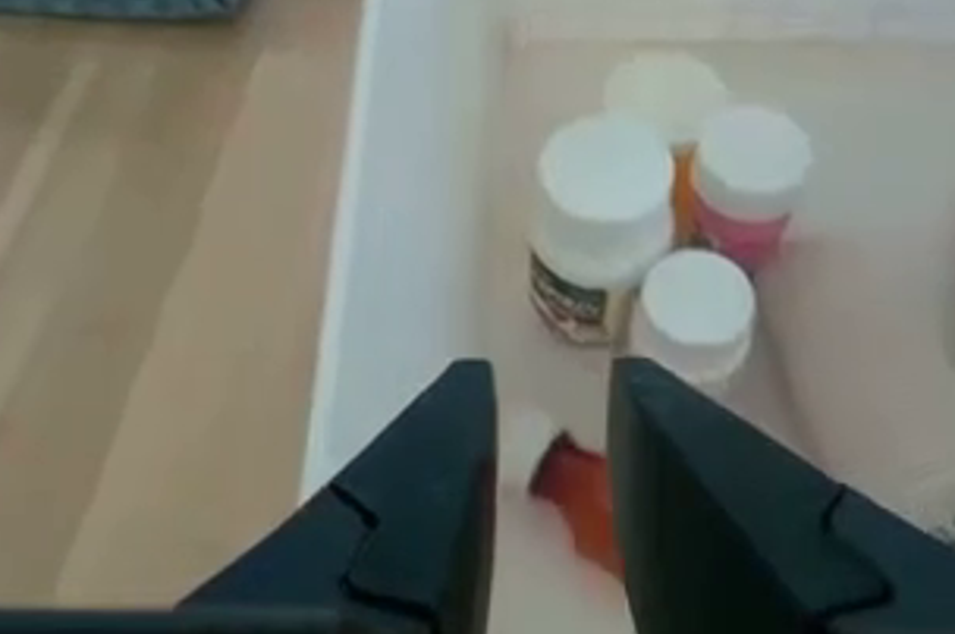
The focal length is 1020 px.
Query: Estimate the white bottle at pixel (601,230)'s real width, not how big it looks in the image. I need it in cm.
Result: 4.9 cm wide.
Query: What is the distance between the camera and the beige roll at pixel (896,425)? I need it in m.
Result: Depth: 0.334 m.
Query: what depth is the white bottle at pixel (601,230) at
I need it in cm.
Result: Its depth is about 34.5 cm.
